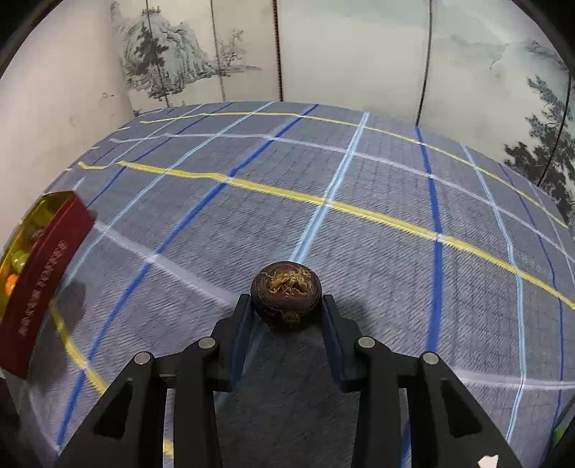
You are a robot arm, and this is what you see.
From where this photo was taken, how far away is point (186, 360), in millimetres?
Approx. 65mm.
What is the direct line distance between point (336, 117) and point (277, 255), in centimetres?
Approx. 31.0cm.
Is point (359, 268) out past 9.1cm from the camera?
Yes.
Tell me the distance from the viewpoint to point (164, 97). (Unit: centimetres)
Approx. 107.4cm.
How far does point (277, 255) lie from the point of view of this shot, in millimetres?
Approx. 154mm.
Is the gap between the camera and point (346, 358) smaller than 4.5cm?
No.
